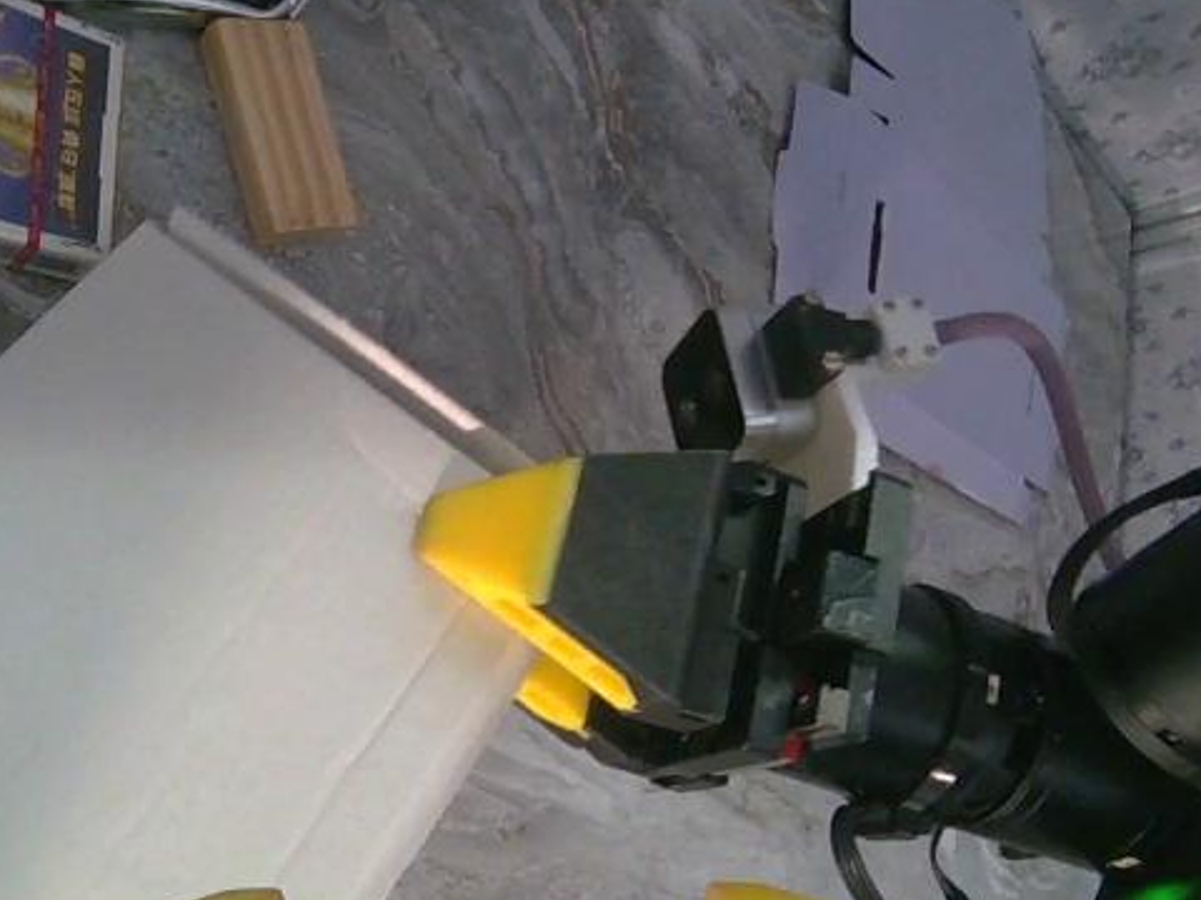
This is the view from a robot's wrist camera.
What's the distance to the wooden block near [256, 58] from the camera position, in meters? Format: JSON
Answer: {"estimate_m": 0.276}
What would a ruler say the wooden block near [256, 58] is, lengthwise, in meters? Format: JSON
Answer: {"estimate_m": 0.061}
